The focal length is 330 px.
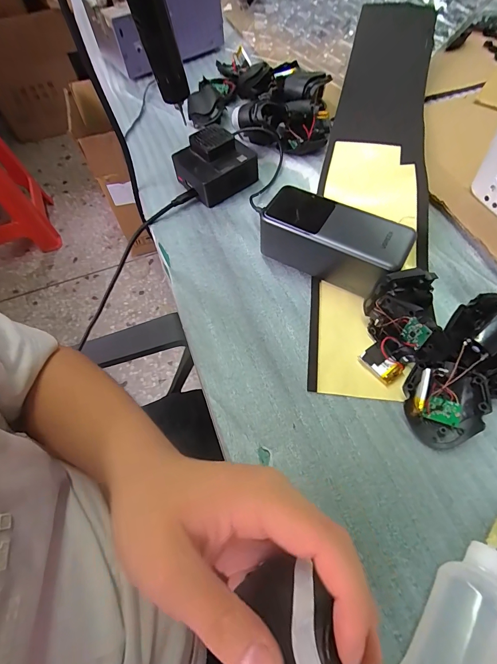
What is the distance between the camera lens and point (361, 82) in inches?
18.33

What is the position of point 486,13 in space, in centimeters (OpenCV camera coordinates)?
(40.9, -54.7, 57.6)

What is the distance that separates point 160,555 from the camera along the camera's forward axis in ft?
0.46

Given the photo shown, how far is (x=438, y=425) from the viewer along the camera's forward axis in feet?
0.79

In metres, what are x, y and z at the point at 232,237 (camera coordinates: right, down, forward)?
(-0.017, -0.100, 0.357)

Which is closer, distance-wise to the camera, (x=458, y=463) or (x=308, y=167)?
(x=458, y=463)

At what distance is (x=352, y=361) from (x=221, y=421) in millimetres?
117

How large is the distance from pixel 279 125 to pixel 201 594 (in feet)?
1.57

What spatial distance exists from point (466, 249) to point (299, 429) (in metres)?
0.25

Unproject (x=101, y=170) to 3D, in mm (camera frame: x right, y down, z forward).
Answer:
(-466, -509, 1058)

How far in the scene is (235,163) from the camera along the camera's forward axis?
0.37 m

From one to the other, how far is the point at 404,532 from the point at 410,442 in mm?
58

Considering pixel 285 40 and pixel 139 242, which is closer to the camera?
pixel 285 40

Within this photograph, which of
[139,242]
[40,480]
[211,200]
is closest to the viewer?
[40,480]

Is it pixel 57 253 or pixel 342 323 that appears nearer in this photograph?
pixel 342 323

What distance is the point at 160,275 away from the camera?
135.8 cm

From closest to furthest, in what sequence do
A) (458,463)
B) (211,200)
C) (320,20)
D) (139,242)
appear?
(458,463), (211,200), (320,20), (139,242)

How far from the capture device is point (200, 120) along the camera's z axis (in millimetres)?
463

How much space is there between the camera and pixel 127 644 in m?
0.26

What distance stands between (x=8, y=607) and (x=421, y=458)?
0.28 metres

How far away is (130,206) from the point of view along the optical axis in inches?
49.19

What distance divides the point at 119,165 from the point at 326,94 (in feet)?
2.55

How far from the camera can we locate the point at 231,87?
49.5 centimetres
